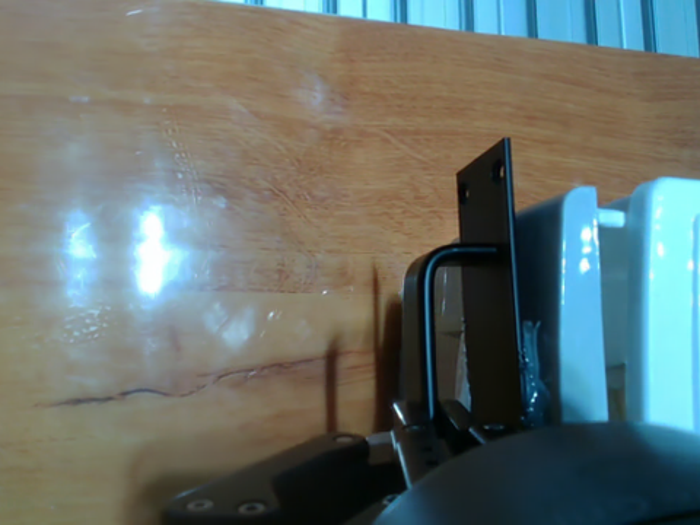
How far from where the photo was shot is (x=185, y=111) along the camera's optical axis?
0.362 m

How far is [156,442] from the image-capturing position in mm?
337

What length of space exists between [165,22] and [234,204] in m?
0.109

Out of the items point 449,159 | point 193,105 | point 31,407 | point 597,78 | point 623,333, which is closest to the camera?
point 623,333

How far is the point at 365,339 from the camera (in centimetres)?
37.5

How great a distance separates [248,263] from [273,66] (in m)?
0.116

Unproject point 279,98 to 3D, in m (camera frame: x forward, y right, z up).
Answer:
(0.378, -0.041, 0.094)

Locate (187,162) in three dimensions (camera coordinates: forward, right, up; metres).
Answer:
(0.359, -0.090, 0.055)

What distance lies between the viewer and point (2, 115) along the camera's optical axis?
335 millimetres

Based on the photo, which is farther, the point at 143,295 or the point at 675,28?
the point at 675,28

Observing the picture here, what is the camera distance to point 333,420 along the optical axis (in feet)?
1.193

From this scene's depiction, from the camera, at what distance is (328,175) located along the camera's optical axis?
0.381 m

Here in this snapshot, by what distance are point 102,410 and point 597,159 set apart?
333 mm

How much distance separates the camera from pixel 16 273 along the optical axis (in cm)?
32.8

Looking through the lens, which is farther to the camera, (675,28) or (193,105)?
(675,28)

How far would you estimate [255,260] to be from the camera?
36.3 centimetres

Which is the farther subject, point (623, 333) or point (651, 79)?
point (651, 79)

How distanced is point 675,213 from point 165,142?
259 mm

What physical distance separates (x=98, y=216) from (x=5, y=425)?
113 millimetres

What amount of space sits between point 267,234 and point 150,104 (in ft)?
0.312

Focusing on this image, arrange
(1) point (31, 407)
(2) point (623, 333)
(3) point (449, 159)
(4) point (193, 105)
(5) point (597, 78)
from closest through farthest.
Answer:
(2) point (623, 333)
(1) point (31, 407)
(4) point (193, 105)
(3) point (449, 159)
(5) point (597, 78)

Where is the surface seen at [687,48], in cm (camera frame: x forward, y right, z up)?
(46.3, 22.9, 14.5)

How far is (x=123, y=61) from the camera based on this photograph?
356mm
